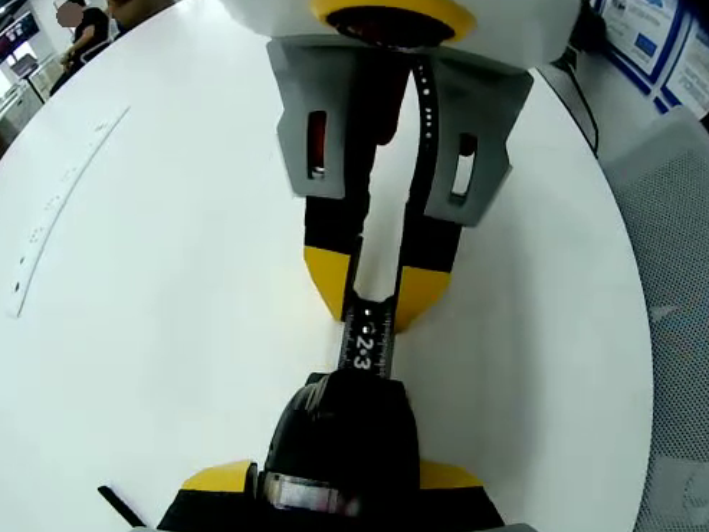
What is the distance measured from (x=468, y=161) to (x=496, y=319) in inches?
5.03

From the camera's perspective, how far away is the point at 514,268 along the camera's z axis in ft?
0.590

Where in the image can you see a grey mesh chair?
[708, 354]

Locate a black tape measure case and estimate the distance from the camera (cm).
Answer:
(337, 502), 5.9 cm

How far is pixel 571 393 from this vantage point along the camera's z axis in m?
0.142

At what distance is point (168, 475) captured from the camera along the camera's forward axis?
0.120 m

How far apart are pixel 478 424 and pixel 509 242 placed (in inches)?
4.74

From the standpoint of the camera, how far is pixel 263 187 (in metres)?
0.208

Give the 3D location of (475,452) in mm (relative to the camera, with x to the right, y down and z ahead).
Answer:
(66, 96, 130)

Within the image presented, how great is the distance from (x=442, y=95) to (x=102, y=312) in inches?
9.49

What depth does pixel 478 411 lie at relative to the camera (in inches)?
5.53

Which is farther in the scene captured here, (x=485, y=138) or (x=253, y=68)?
(x=253, y=68)

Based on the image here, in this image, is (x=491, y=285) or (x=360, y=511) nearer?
(x=360, y=511)

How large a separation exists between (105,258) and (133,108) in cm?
26.4

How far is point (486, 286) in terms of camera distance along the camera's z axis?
0.570 feet

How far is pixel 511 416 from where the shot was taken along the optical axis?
5.46 inches

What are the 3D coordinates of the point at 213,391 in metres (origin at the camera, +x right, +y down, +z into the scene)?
(-0.078, 0.067, 0.144)

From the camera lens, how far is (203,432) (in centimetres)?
13.4

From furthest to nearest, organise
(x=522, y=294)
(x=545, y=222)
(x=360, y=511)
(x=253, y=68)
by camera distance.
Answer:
(x=253, y=68) → (x=545, y=222) → (x=522, y=294) → (x=360, y=511)
